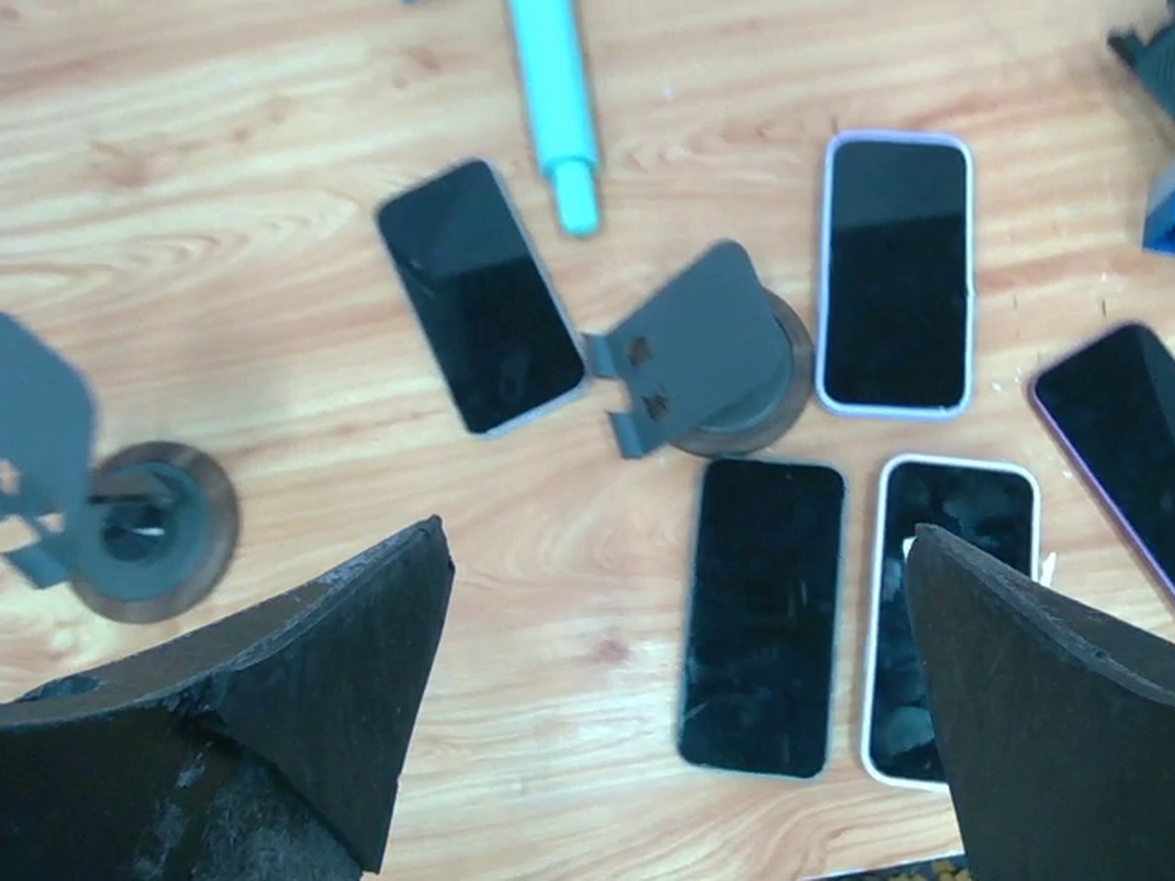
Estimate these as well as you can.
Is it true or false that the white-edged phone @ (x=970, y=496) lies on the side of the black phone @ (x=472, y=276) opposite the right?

False

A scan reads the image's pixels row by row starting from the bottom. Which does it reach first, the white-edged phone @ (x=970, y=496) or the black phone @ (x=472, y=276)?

The white-edged phone

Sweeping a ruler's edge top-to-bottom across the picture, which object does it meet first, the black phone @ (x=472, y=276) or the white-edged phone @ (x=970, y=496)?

The black phone

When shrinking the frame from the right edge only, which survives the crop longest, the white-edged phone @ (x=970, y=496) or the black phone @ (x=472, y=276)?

The black phone

